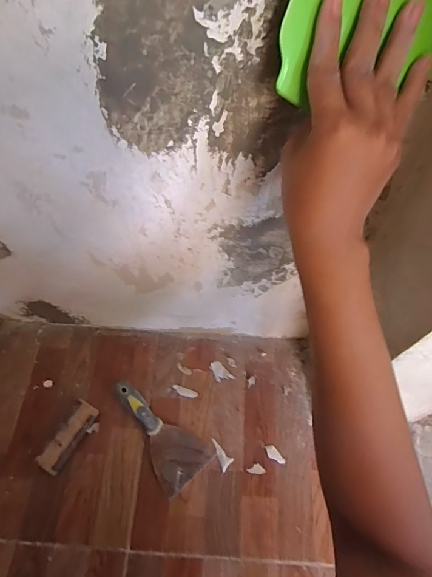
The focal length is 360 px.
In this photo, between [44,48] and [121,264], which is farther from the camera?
[121,264]

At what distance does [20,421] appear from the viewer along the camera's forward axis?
64.2 centimetres

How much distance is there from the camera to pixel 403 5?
0.22 metres

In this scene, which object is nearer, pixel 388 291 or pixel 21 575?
pixel 388 291

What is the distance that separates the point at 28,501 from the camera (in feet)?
1.91

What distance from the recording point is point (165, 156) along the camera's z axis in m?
0.35

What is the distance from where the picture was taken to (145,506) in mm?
581

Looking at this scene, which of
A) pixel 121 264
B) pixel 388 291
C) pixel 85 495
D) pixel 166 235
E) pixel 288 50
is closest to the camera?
pixel 288 50

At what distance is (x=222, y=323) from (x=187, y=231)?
282 mm

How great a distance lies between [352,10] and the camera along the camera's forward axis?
0.22 meters

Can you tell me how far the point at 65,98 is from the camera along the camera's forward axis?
30.4 cm

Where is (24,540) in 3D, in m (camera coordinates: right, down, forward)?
(-0.295, 0.387, 0.554)

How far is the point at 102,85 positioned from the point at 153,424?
527 millimetres

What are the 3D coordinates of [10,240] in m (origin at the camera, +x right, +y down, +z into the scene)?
(-0.281, -0.066, 0.490)

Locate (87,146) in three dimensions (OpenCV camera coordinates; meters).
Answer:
(-0.123, -0.136, 0.346)

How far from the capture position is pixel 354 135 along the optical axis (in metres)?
0.22

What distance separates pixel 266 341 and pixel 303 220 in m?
0.49

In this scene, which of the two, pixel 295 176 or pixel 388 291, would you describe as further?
pixel 388 291

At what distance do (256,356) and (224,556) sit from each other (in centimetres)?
32.5

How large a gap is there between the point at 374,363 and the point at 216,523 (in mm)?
451

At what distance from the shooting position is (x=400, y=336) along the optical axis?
1.196 feet

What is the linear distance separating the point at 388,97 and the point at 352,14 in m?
0.06

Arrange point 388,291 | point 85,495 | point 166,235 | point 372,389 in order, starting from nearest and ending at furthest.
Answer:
point 372,389 < point 388,291 < point 166,235 < point 85,495
